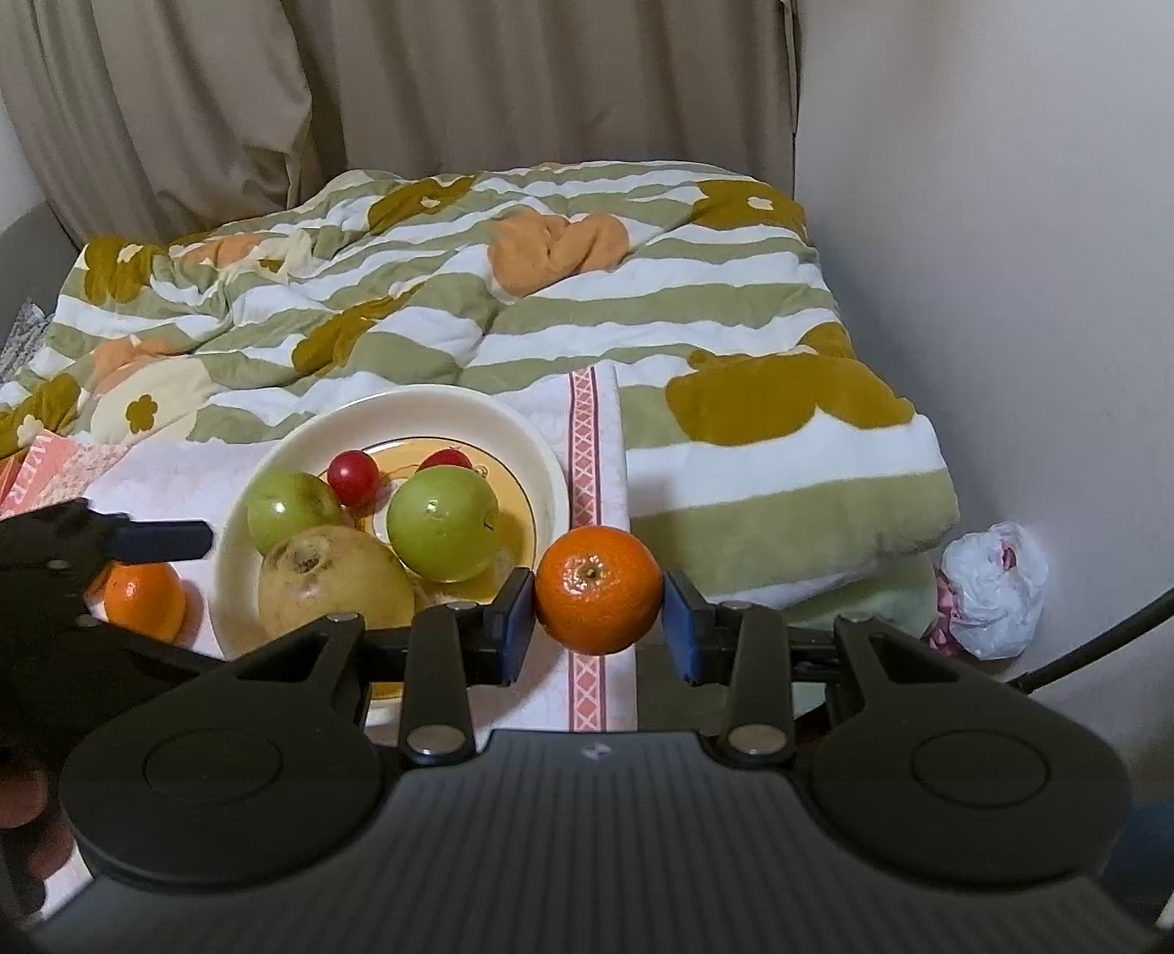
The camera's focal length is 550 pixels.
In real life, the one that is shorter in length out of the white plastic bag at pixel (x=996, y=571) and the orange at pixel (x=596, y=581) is the orange.
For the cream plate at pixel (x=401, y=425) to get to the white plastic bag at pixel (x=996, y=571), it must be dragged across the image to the right.
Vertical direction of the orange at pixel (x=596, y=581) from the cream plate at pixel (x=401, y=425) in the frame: down
